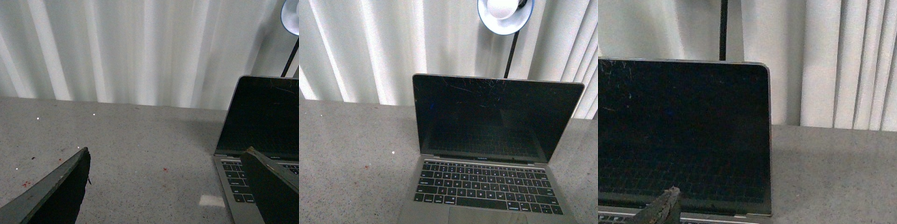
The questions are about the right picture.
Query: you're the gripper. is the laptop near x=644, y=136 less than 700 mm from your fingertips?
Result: yes
